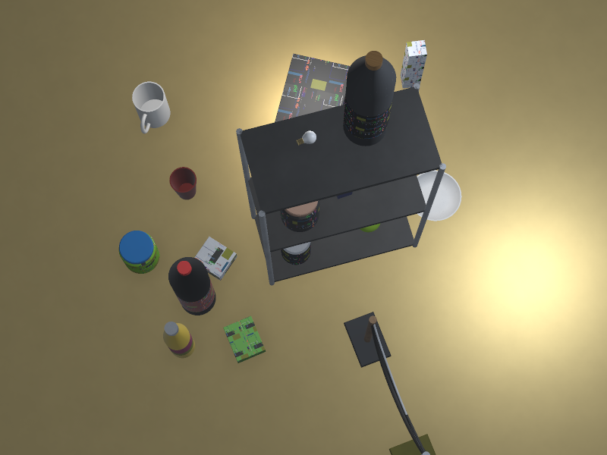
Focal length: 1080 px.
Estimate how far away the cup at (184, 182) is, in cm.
268.3
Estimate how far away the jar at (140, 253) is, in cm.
276.3
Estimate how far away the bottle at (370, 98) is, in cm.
195.3
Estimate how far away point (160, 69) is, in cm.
283.3
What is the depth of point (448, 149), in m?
2.767
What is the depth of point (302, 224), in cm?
233.4
